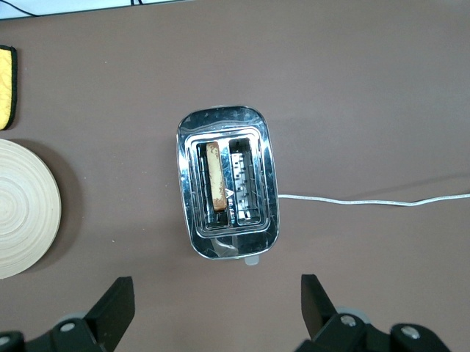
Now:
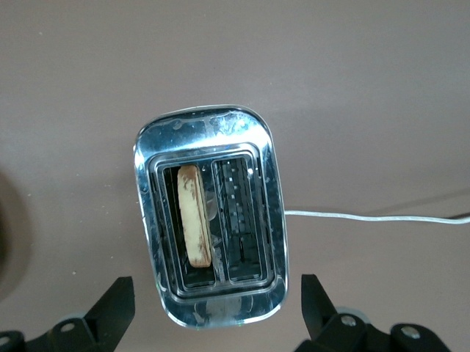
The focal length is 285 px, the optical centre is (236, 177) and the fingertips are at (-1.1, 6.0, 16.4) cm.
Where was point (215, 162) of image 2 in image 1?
[230, 141]
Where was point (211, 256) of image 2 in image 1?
[226, 204]
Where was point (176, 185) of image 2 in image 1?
[205, 154]
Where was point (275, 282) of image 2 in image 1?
[269, 224]
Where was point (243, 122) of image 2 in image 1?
[249, 115]
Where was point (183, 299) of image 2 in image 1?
[205, 236]
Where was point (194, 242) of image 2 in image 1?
[217, 186]
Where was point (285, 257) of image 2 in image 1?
[277, 208]
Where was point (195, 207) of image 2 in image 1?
[218, 163]
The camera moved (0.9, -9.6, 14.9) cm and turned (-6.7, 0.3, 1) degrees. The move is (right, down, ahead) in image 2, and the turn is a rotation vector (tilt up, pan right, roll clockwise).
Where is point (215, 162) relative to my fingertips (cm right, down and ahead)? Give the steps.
Match in image 1: (230, 141)
Lens distortion: small
Corrected for the turn = (230, 141) rotated by (6.7, -0.3, -1) degrees = (227, 107)
Shift in y = 107 - 162 = -55 px
Pixels from centre = 107 - 177 = -70 px
Depth = (focal length * move down - pixels from centre * move ahead) / shift = (285 * (-9.6) - (-70) * 14.9) / (-55) = (-2736 - (-1043)) / (-55) = -1693 / (-55) = 30.8 cm
Right of the camera = (x - centre x) * depth / focal length = (215 - 236) * 30.8 / 285 = -2.3 cm
Down from the camera = (y - centre y) * depth / focal length = (162 - 177) * 30.8 / 285 = -1.6 cm
From the fingertips = (right, down, depth) - fingertips = (-2.3, -1.6, 30.8) - (-1.1, 6.0, 16.4) = (-1.2, -7.6, 14.4) cm
Would closing now pinch that exact spot? no
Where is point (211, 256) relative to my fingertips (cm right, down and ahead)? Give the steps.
Match in image 1: (226, 204)
Lens distortion: small
Corrected for the turn = (226, 204) rotated by (6.7, -0.3, -1) degrees = (225, 171)
Shift in y = 171 - 256 = -85 px
Pixels from centre = 171 - 177 = -6 px
Depth = (focal length * move down - pixels from centre * move ahead) / shift = (285 * (-9.6) - (-6) * 14.9) / (-85) = (-2736 - (-89.4)) / (-85) = -2646.6 / (-85) = 31.1 cm
Right of the camera = (x - centre x) * depth / focal length = (211 - 236) * 31.1 / 285 = -2.7 cm
Down from the camera = (y - centre y) * depth / focal length = (256 - 177) * 31.1 / 285 = 8.6 cm
From the fingertips = (right, down, depth) - fingertips = (-2.7, 8.6, 31.1) - (-1.1, 6.0, 16.4) = (-1.6, 2.6, 14.7) cm
Would closing now pinch that exact spot? no
